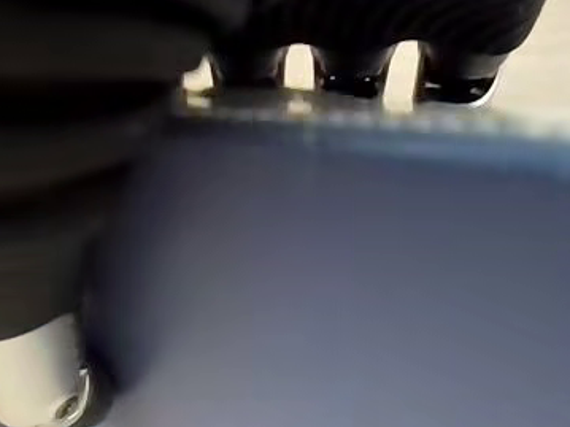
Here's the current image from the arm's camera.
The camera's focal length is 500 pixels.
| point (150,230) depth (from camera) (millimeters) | 102 |
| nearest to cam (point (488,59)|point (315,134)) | point (315,134) |
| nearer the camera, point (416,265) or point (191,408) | point (416,265) |
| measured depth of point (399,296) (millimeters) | 89 |
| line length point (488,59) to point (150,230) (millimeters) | 75 |
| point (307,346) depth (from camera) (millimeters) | 100 |
